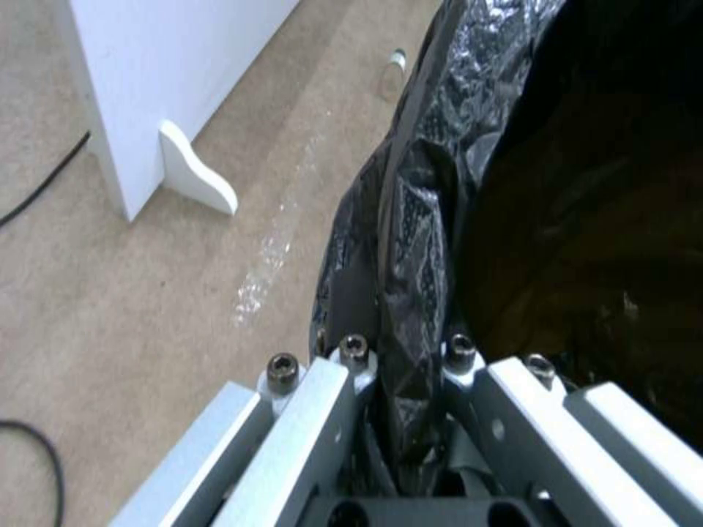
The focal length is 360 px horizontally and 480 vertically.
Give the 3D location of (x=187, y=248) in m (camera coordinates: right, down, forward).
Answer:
(-0.294, -0.019, 0.641)

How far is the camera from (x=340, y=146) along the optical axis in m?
0.878

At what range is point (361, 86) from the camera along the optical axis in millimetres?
1021

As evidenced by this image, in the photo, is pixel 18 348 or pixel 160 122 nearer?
pixel 18 348

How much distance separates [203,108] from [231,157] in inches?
3.58

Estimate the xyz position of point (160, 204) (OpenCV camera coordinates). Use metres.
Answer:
(-0.357, -0.082, 0.666)

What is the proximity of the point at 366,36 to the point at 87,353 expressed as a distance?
1018mm

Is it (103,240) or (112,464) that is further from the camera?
(103,240)

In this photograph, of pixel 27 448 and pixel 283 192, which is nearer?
pixel 27 448

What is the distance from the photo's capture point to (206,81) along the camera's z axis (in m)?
0.721

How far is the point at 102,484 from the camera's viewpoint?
453mm

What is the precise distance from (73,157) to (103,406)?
38.8 centimetres

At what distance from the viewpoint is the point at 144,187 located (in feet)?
2.028

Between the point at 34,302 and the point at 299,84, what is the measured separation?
669 millimetres

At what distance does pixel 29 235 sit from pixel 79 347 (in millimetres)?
186

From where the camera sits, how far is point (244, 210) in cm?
71.3

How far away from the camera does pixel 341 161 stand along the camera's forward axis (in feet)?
2.804

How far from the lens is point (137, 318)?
0.561 metres

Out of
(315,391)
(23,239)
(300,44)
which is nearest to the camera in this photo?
(315,391)

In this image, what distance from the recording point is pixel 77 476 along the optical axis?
44.9 cm

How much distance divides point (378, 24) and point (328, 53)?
11.18 inches

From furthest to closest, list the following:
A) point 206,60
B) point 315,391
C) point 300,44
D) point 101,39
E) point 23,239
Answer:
point 300,44
point 206,60
point 23,239
point 101,39
point 315,391

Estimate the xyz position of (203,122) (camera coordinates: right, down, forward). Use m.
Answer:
(-0.316, -0.225, 0.763)
